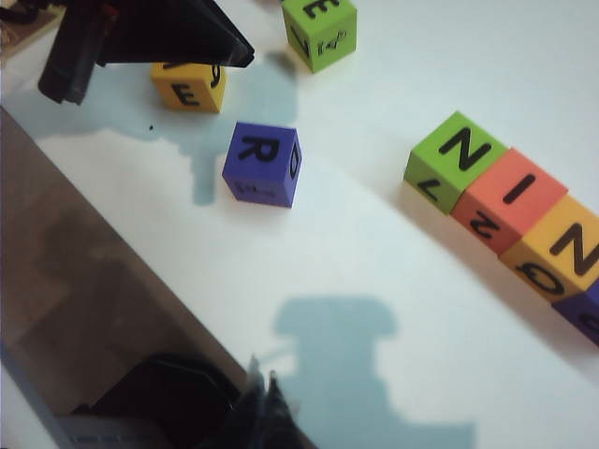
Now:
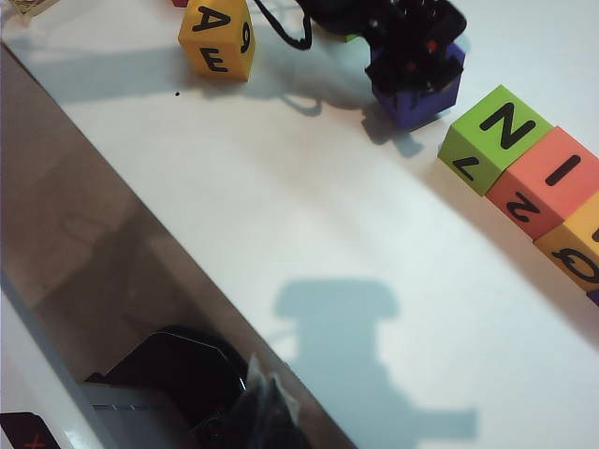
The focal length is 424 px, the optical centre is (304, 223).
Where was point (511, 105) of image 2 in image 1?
[467, 129]
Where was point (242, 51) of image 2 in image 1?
[213, 86]
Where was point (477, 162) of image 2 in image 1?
[439, 184]
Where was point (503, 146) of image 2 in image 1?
[461, 168]
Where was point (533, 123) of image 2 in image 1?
[488, 145]
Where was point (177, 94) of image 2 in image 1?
[151, 127]
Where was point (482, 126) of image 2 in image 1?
[441, 150]
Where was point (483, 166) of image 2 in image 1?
[444, 187]
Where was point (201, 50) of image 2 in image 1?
[172, 86]
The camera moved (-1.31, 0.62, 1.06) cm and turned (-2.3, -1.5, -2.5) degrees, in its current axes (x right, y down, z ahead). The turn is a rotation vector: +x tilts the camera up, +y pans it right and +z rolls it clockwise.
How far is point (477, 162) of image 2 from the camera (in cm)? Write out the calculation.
Match in image 1: (439, 184)
Lens distortion: small
With the camera's turn undone = (439, 184) rotated by (2.3, 1.5, 2.5) degrees = (454, 173)
Disparity in x = 454 − 477 = -23 px
Pixels from centre = 454 − 304 = 150 px
Depth = (focal length × move right − pixels from centre × move ahead) / disparity = (424 × (-1.31) − 150 × 1.06) / (-23) = (-555.44 − 159) / (-23) = -714.44 / (-23) = 31.1 cm
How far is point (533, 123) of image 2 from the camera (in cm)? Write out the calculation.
Match in image 1: (488, 145)
Lens distortion: small
With the camera's turn undone = (488, 145) rotated by (2.3, 1.5, 2.5) degrees = (507, 135)
Disparity in x = 507 − 533 = -26 px
Pixels from centre = 507 − 304 = 203 px
Depth = (focal length × move right − pixels from centre × move ahead) / disparity = (424 × (-1.31) − 203 × 1.06) / (-26) = (-555.44 − 215.18) / (-26) = -770.62 / (-26) = 29.6 cm
